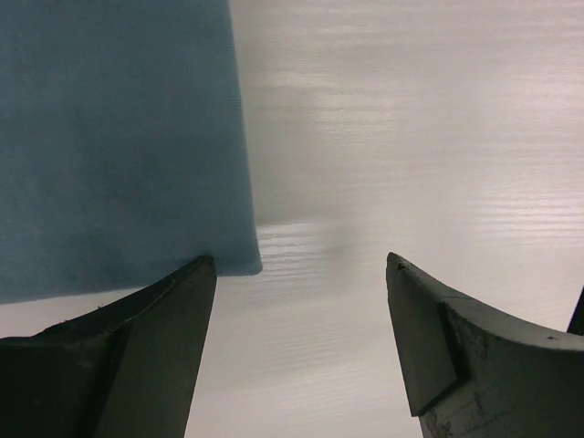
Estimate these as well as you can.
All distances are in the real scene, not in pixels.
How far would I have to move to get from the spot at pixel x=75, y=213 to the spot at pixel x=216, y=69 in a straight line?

~8.1 cm

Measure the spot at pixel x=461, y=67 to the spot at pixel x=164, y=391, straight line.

Estimated: 16.3 cm.

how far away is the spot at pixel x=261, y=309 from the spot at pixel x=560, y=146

approx 17.2 cm

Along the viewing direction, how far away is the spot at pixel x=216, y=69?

Around 13.2 cm.

